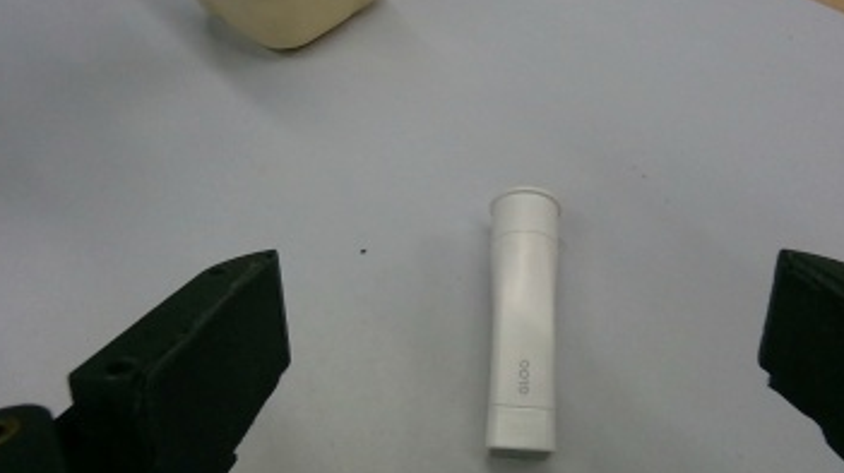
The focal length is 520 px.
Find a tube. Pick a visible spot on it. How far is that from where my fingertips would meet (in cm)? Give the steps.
Where the fingertips would meet: at (518, 265), depth ≈ 11.2 cm
Tube: at (525, 318), depth ≈ 16.4 cm
Ahead = object depth - fingertip depth = 16.4 - 11.2 = 5.2 cm
Right of the fingertips ≈ 0.6 cm
Down from the fingertips ≈ 2.0 cm
Total distance = √(ahead² + right² + down²) = √(5.2² + 0.6² + 2.0²) = 5.6 cm
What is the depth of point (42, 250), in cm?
20.4
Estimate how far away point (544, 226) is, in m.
0.183
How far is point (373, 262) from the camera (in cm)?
20.0
